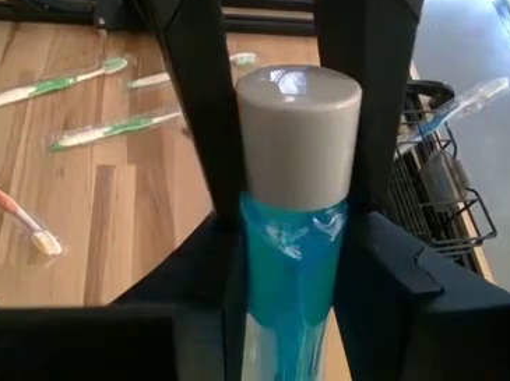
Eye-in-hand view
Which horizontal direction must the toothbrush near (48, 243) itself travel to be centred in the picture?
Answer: right
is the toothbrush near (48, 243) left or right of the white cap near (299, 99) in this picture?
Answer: left
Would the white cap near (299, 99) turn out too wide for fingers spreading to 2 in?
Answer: No.
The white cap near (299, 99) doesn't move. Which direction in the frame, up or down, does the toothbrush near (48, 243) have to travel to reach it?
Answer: up
